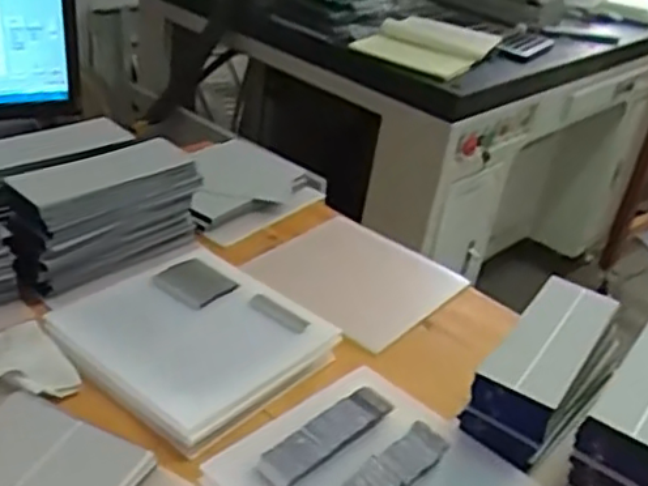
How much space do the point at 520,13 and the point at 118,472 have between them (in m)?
1.675

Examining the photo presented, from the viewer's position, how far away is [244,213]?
0.777 meters

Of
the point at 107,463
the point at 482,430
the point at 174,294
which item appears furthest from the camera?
the point at 174,294

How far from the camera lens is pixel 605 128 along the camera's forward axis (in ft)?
6.895

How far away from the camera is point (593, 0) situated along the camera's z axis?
84.42 inches

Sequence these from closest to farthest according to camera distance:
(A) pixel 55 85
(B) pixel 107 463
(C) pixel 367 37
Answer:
(B) pixel 107 463
(A) pixel 55 85
(C) pixel 367 37

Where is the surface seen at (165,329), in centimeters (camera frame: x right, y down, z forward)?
(-11.6, 6.3, 56.7)

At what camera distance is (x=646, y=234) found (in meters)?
2.756

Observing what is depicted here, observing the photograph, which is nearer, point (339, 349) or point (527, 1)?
point (339, 349)

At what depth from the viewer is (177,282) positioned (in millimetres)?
618

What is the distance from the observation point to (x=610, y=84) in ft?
6.183

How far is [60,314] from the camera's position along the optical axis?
570mm

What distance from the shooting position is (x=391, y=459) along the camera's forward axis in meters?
0.490

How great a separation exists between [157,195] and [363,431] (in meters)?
0.282

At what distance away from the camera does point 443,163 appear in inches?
57.23

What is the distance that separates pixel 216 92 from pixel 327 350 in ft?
7.786

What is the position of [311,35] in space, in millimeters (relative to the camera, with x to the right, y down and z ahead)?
(-24, -403, 1521)

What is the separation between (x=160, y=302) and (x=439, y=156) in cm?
94.6

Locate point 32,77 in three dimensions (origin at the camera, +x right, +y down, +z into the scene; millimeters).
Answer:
(-374, -212, 990)

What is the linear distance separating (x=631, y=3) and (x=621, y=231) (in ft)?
2.589

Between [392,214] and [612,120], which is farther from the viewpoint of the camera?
[612,120]

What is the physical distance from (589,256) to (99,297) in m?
2.269

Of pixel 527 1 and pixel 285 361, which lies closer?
pixel 285 361
